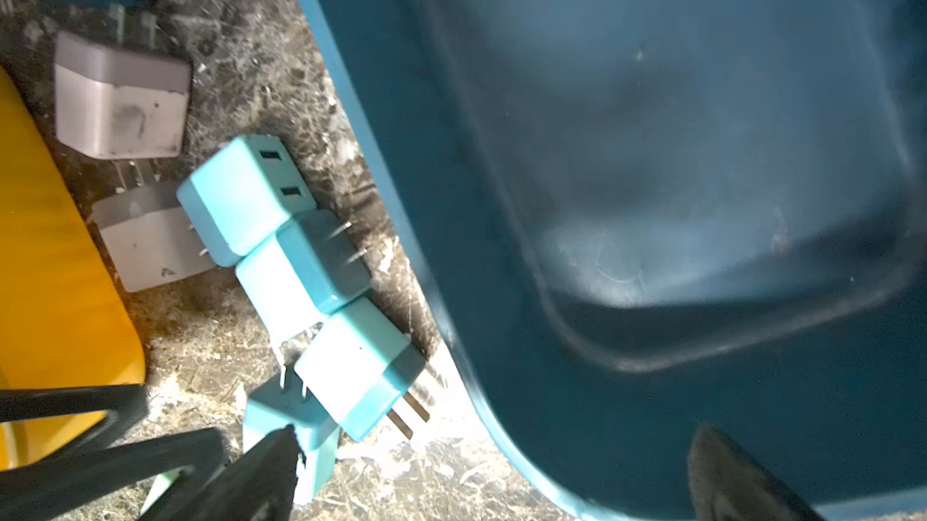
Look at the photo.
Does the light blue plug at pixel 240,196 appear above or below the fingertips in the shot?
above

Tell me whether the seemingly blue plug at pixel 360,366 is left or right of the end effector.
left

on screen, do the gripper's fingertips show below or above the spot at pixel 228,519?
above

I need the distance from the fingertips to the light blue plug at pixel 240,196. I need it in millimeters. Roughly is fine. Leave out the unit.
144

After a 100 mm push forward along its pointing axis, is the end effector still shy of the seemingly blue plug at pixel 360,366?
nope

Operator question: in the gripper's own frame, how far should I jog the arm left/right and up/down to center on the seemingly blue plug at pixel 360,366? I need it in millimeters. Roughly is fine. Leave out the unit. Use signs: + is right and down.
-56, 39

